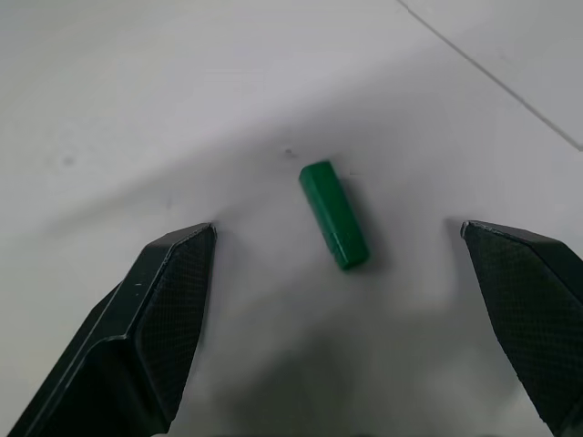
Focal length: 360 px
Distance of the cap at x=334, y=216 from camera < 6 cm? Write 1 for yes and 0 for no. 0
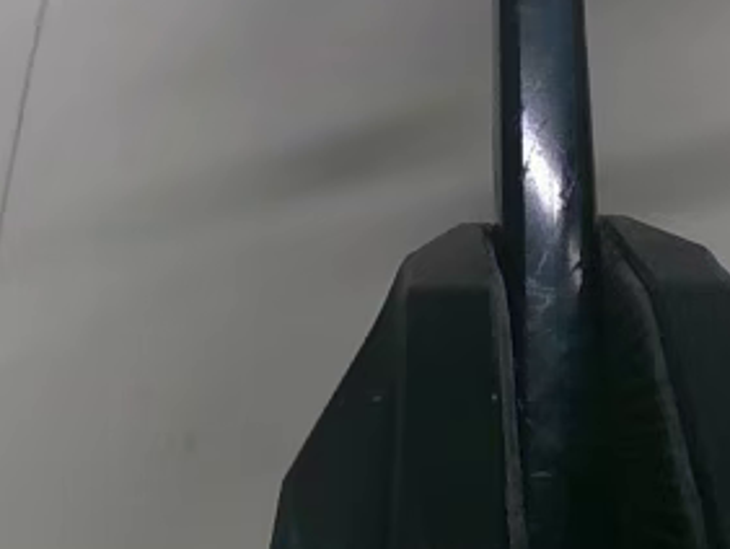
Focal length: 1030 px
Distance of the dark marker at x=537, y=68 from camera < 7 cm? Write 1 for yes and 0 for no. 0
